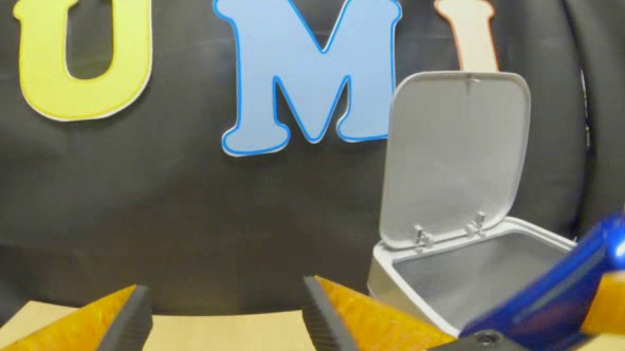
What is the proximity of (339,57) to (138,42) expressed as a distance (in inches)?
15.45

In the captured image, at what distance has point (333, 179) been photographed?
2.168 ft

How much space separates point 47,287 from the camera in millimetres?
548

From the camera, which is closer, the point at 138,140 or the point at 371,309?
the point at 371,309

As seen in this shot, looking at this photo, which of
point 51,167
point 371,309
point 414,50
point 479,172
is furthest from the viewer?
point 414,50

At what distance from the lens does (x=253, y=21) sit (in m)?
0.568

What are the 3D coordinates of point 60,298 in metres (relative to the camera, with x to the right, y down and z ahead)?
(-0.527, 0.344, 0.560)

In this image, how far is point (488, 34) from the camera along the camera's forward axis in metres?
0.720

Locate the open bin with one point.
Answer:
[390,272]

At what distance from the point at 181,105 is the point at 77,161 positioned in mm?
241

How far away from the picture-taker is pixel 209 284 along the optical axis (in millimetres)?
636

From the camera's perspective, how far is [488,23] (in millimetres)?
718

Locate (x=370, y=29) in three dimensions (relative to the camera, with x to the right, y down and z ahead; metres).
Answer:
(0.136, -0.329, 0.632)

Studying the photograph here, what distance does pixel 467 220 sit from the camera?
0.461 metres

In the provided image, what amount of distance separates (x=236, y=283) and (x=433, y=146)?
0.486 meters

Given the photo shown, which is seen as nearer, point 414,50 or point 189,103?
point 189,103

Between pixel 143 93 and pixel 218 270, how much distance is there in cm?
41.7

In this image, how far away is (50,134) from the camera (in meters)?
0.503
